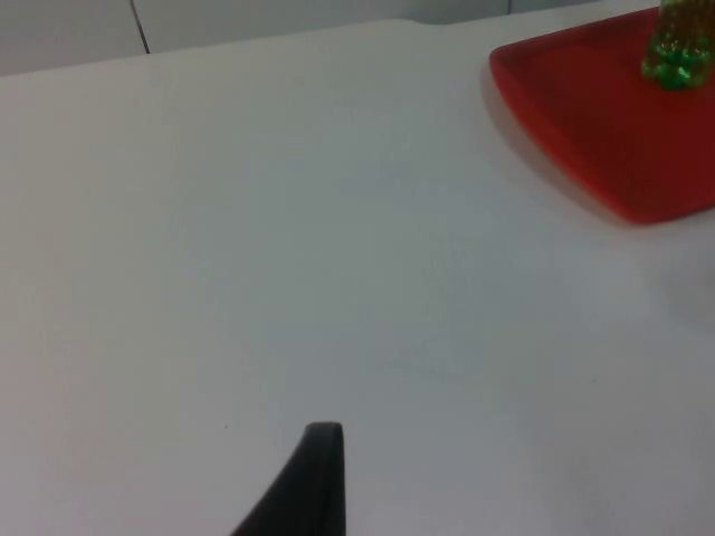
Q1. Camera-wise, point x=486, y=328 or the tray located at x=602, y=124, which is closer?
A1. Point x=486, y=328

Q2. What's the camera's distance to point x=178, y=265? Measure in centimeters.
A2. 52.4 cm

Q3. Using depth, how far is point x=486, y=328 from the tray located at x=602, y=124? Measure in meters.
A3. 0.251 m

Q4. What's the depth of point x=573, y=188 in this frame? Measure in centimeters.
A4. 55.9 cm

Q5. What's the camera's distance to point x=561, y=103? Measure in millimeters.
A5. 629 mm

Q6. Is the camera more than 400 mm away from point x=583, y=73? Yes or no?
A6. Yes

